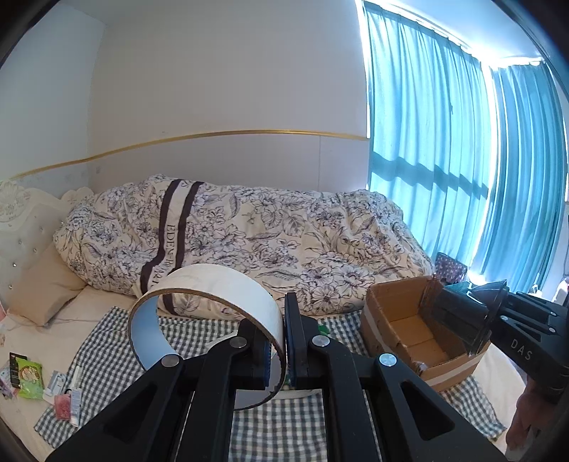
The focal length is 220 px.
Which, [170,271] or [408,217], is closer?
[170,271]

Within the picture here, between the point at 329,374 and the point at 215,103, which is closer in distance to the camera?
the point at 329,374

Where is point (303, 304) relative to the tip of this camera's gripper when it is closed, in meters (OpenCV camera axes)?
(0.079, 0.136, 0.471)

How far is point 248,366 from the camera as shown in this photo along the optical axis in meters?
0.07

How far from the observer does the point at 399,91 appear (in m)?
1.09

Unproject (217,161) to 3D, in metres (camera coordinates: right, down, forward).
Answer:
(-0.352, -0.496, 1.223)

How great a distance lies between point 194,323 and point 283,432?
1.275 ft

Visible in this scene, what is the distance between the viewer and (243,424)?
313mm

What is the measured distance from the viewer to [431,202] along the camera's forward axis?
143.1cm

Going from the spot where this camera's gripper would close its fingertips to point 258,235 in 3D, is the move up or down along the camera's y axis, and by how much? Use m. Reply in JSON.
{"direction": "up", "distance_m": 0.067}

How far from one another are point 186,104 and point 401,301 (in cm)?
147.9

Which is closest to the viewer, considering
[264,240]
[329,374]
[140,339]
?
[329,374]

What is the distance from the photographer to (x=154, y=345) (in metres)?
0.12

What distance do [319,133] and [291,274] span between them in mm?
946

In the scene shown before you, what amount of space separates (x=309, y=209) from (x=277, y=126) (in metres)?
0.65

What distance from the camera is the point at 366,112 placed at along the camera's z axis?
112.7 centimetres

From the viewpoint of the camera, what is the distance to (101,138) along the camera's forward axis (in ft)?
3.60

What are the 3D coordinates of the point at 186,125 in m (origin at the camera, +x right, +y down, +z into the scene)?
(-0.553, -0.736, 1.136)

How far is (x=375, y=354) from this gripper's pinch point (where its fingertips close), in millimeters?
433

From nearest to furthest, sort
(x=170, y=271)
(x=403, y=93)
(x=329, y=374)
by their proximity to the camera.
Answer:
(x=329, y=374), (x=170, y=271), (x=403, y=93)

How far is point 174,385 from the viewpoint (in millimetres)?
52

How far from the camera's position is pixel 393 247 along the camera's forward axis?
2.247 ft

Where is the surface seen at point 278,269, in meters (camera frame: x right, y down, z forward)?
(0.010, 0.079, 0.683)

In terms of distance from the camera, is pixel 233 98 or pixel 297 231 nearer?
pixel 297 231

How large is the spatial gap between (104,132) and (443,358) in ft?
7.06

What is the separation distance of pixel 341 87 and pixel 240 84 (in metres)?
0.62

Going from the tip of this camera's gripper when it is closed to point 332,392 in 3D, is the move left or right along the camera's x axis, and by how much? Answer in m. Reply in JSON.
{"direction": "right", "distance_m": 0.016}
